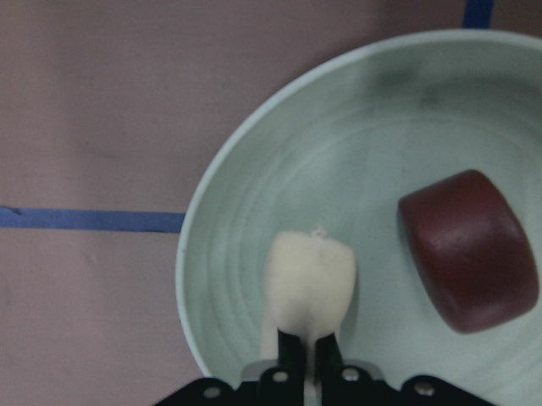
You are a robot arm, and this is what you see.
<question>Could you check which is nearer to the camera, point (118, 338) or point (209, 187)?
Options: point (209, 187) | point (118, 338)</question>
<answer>point (209, 187)</answer>
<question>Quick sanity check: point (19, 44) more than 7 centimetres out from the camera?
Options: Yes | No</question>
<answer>Yes</answer>
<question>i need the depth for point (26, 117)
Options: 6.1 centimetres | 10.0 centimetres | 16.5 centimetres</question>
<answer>16.5 centimetres</answer>
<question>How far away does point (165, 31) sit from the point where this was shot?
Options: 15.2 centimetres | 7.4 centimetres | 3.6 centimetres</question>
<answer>15.2 centimetres</answer>
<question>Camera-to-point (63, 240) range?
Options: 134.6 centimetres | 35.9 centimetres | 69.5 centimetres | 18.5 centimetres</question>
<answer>18.5 centimetres</answer>
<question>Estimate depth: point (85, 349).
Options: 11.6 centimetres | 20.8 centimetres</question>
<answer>20.8 centimetres</answer>
